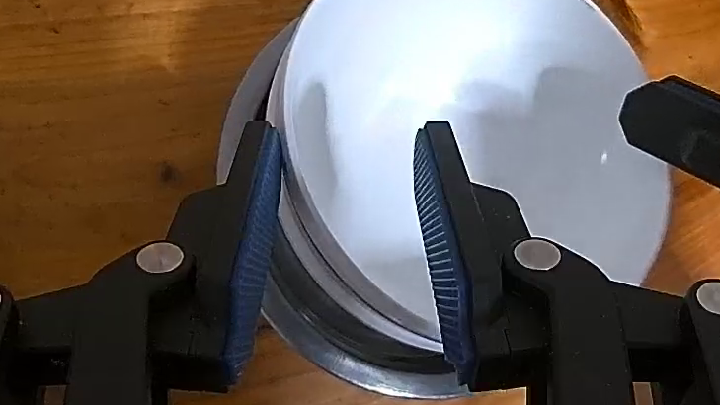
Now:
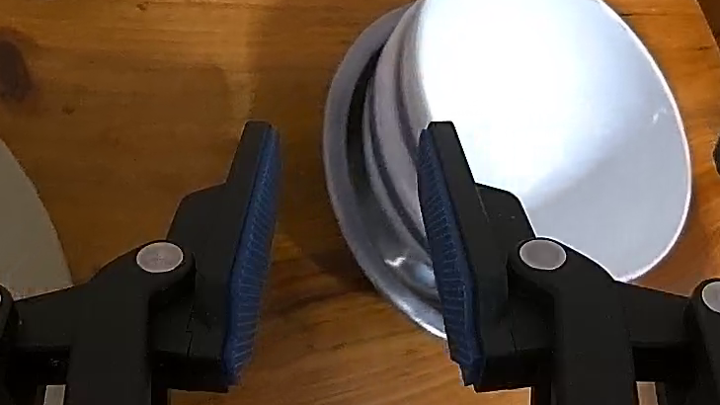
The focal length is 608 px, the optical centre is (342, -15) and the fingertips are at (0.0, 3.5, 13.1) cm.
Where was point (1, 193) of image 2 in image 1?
out of view
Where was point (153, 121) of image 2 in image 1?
[69, 153]
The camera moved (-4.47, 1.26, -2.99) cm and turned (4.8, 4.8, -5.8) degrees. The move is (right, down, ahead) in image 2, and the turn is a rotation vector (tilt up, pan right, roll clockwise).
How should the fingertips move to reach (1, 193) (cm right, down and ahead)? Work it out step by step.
Match in image 1: out of view, so can't triangulate
Depth by eye: about 13.3 cm
Right of the camera: about -8.9 cm
Down from the camera: about 5.4 cm
Offset = (right, down, depth) - fingertips = (-8.9, 5.4, 13.3) - (0.0, 3.5, 13.1) = (-8.9, 1.9, 0.2) cm
Between the fingers? no
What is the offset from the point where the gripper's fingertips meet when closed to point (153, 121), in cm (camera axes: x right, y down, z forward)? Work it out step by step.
Match in image 1: (69, 153)
Lens distortion: too large to triangulate
Depth by eye: about 19.4 cm
Right of the camera: about -6.4 cm
Down from the camera: about 4.6 cm
Offset = (right, down, depth) - fingertips = (-6.4, 4.6, 19.4) - (0.0, 3.5, 13.1) = (-6.4, 1.1, 6.3) cm
Between the fingers? no
